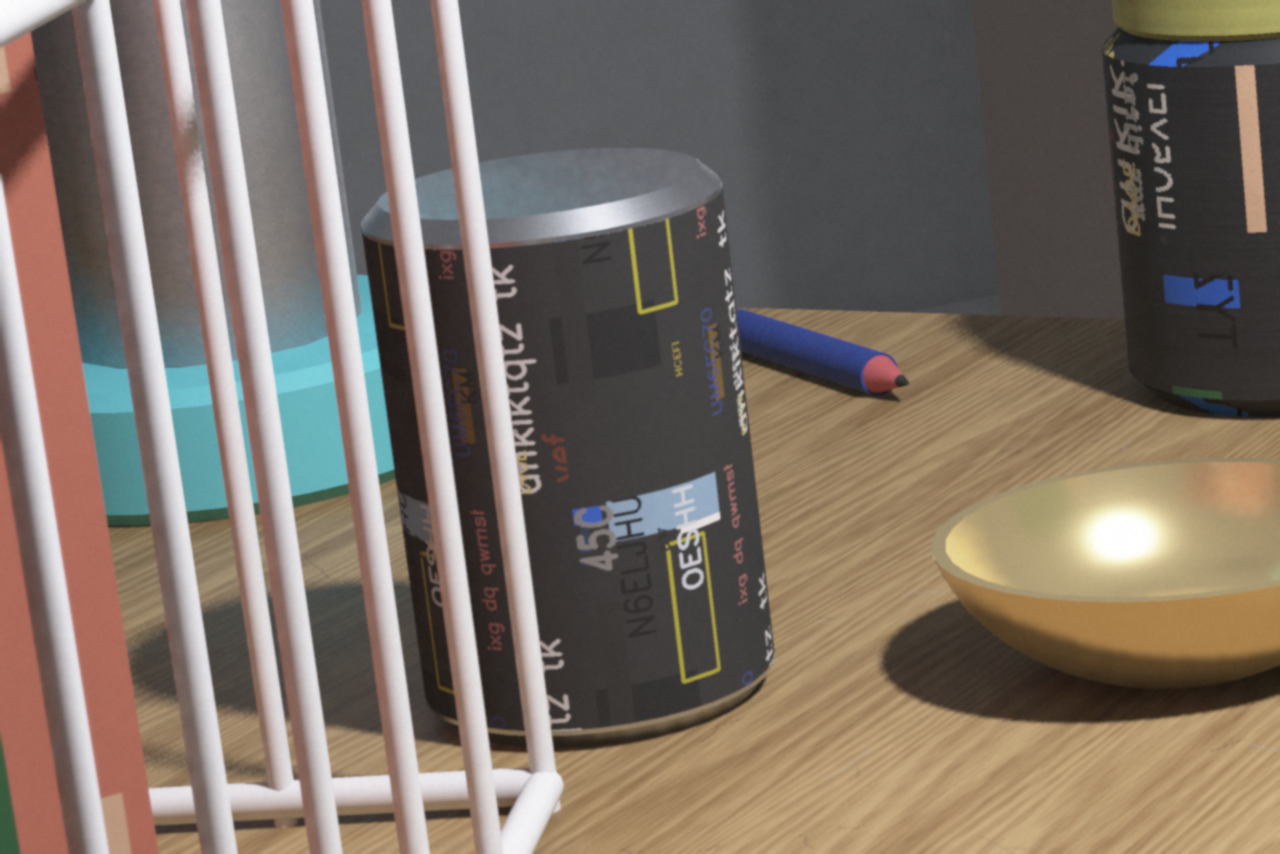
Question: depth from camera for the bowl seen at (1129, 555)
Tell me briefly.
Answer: Around 32.6 in.

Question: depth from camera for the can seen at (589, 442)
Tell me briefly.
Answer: Around 30.0 in.

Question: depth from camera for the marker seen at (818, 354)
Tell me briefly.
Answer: Around 41.1 in.

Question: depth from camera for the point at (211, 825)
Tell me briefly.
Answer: Around 20.9 in.

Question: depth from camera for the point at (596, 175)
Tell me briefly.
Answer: Around 31.0 in.

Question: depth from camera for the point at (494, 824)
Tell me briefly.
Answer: Around 27.3 in.

